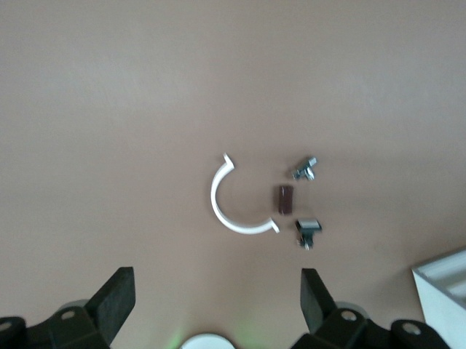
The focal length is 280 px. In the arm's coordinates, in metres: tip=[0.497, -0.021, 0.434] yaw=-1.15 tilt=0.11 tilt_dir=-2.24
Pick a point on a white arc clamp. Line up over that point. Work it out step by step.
White arc clamp: pixel (227, 167)
Spot straight below the gripper: (219, 170)
Gap right in the picture ≈ 0.016 m
Gap up in the picture ≈ 0.005 m
Picture right, in the arm's axes = (cos(yaw), sin(yaw)) = (cos(-1.15), sin(-1.15)) = (0.408, -0.913)
Picture up, in the arm's axes = (-sin(yaw), cos(yaw)) = (0.913, 0.408)
Move = gap right × picture right + gap up × picture up = 0.016 × (0.408, -0.913) + 0.005 × (0.913, 0.408) = (0.011, -0.013) m
Target = tip + move = (0.497, -0.021) + (0.011, -0.013) = (0.508, -0.034) m
Distance to move = √(0.011² + (-0.013)²) = 0.017 m
Lined up before the move (within 0.02 m)? 0.017 < 0.02, so yes
